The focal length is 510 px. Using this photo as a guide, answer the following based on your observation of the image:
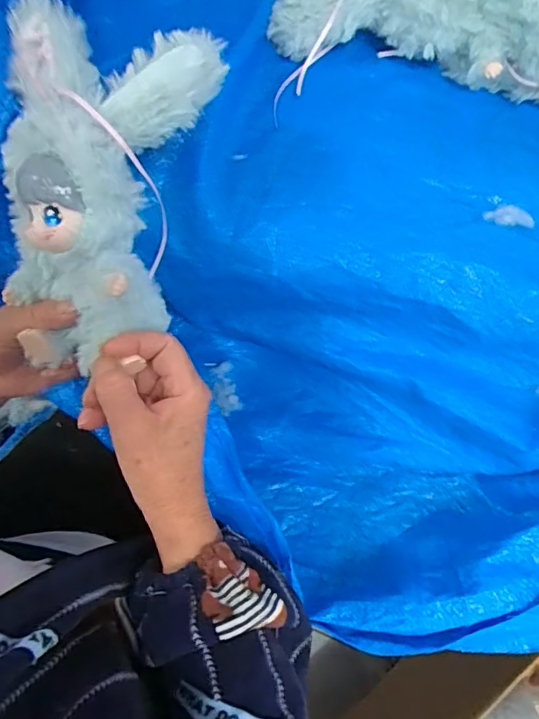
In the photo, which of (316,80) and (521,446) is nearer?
(521,446)

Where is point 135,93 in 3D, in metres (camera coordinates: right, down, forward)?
(-0.078, -0.155, 0.298)

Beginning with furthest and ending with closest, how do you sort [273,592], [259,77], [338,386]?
[338,386] > [259,77] > [273,592]

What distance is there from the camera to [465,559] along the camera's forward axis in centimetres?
39.5

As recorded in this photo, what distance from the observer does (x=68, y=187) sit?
0.281m

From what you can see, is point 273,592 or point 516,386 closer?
point 273,592

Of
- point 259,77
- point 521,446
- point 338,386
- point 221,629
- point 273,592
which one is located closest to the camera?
point 221,629

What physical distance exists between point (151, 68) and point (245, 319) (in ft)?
0.685

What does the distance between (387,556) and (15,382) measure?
13.13 inches

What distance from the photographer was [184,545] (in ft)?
0.970

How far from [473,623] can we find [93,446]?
0.365 meters

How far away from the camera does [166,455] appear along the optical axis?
292 mm

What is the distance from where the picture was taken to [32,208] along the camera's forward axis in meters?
0.294

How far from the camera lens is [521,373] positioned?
1.246 ft

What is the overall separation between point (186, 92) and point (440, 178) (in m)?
0.201

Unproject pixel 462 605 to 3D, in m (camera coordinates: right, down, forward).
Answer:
(0.145, 0.184, 0.373)

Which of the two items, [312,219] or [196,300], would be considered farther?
[196,300]

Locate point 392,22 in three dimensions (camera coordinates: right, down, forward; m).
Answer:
(0.096, -0.261, 0.390)

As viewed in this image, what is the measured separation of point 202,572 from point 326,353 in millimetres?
209

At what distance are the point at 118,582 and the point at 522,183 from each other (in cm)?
39.5

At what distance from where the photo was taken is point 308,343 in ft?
1.433

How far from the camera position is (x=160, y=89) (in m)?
0.292

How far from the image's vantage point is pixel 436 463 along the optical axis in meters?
0.423
